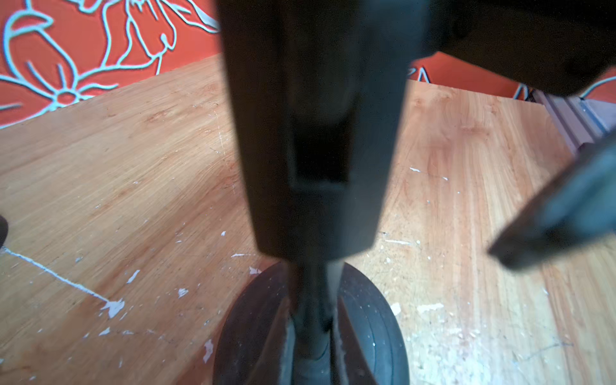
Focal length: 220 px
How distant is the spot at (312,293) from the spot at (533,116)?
492 mm
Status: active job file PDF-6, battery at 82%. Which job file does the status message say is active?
PDF-6
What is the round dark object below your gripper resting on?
It is resting on a wooden surface.
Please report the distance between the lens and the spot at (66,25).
348 mm
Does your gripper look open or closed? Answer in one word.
Closed
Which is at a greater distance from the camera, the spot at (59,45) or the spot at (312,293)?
The spot at (59,45)
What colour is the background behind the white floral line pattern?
The background behind the floral pattern is orange-red.
